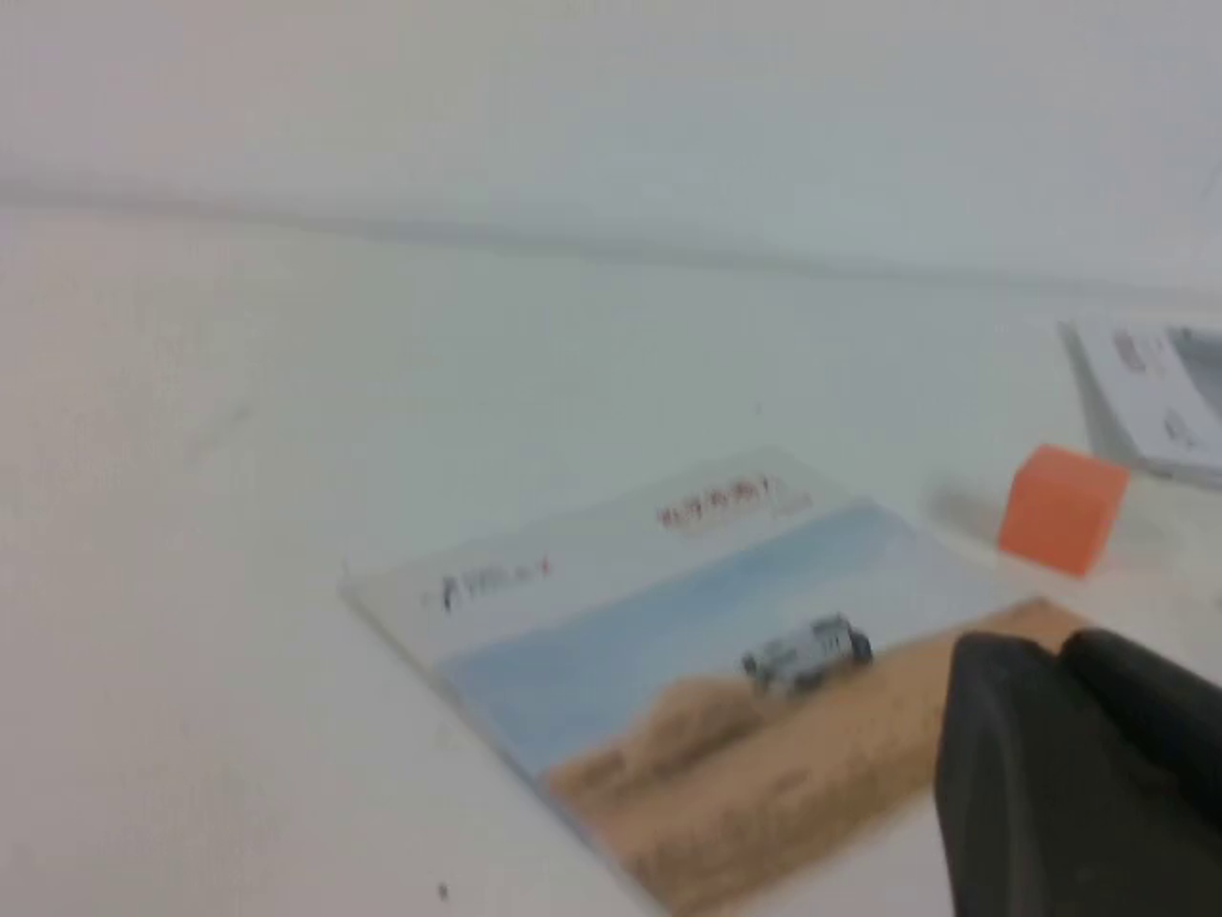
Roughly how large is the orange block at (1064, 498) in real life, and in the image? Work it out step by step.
Actual size ≈ 4.5 cm
Endpoints: (1044, 562), (1079, 455)
Size in pixels = sqrt((1079 - 1044)^2 + (562 - 455)^2) = 113 px
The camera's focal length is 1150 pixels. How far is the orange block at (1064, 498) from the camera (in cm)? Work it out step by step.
Depth = focal length * actual size / size in pixels = 1150 * 4.5 / 113 = 45.8 cm
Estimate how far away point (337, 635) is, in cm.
37.6
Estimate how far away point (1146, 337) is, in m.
0.69
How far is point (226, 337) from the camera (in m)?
0.57
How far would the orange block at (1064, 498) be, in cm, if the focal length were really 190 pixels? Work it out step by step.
Depth = focal length * actual size / size in pixels = 190 * 4.5 / 113 = 7.6 cm
